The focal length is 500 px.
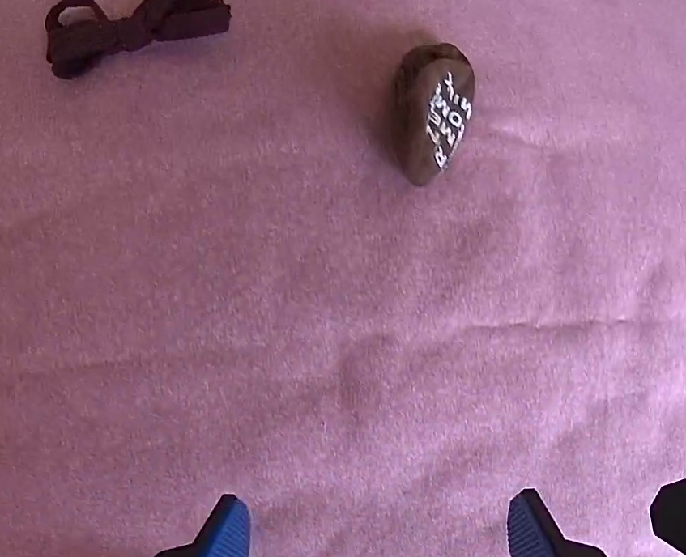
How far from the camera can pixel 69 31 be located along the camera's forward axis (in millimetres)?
205

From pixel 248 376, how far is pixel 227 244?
0.200 feet

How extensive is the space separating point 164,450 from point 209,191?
0.119m

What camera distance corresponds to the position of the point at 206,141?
232mm

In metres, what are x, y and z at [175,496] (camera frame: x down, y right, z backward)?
(0.092, -0.076, -0.195)

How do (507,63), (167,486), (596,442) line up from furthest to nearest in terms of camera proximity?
(507,63), (596,442), (167,486)

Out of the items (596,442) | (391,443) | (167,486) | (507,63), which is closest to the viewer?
(167,486)

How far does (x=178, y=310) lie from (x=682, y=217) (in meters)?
0.339

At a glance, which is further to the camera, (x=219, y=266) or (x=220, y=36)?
(x=220, y=36)

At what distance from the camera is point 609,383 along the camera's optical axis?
0.261 meters

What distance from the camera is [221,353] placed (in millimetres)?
214

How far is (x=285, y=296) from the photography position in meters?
0.226

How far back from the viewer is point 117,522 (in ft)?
0.612

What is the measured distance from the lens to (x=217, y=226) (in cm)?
22.5

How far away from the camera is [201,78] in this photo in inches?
9.41

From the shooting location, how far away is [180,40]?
240 mm

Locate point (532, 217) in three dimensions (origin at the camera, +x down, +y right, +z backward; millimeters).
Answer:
(-38, 106, -269)

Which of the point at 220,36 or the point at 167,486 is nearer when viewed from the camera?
the point at 167,486

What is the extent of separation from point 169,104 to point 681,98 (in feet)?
1.289

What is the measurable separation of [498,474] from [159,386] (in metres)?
0.172

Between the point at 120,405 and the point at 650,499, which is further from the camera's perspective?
the point at 650,499

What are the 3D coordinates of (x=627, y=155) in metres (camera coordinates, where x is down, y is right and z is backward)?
(-0.096, 0.194, -0.303)

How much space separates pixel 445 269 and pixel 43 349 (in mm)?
196
